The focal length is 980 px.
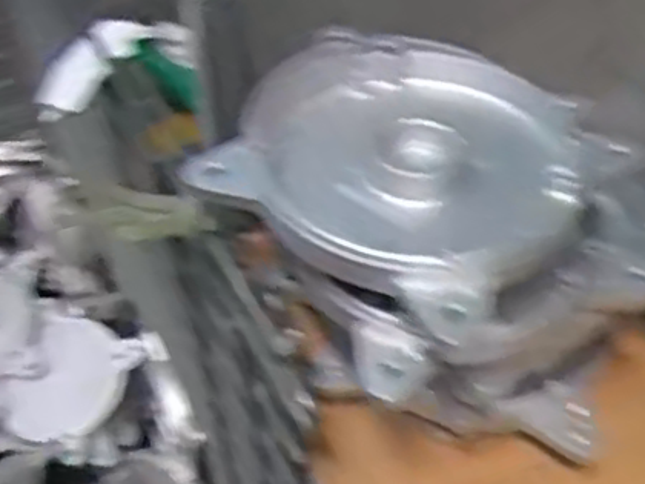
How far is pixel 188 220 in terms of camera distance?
0.497 m

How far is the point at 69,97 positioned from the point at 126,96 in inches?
1.89

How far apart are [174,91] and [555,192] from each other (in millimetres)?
301

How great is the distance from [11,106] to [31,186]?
8.78 inches

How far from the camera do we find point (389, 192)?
426mm

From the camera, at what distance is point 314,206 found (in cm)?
42.8

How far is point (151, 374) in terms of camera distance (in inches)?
40.10

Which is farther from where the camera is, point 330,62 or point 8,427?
point 8,427

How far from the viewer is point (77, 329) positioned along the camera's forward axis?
3.337 feet

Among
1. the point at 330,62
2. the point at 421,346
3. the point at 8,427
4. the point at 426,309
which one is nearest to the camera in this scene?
the point at 426,309

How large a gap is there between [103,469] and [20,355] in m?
0.144

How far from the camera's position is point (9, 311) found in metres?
1.049

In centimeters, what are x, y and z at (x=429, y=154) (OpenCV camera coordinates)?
(4.6, -3.8, 43.1)

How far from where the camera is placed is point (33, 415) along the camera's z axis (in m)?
1.017

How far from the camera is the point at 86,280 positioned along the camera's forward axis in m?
1.188

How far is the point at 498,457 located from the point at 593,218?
0.135 meters

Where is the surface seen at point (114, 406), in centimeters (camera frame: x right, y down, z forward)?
(-21.8, 17.2, 101.9)

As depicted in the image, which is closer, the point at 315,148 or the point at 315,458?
the point at 315,148

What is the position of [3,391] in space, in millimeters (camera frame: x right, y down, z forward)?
(-333, 156, 1010)

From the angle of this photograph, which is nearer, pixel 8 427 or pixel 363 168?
pixel 363 168

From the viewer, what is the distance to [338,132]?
45.1cm

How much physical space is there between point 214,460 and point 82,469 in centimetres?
13.4

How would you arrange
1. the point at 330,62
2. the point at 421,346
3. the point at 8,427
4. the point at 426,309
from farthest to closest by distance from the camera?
the point at 8,427 → the point at 330,62 → the point at 421,346 → the point at 426,309
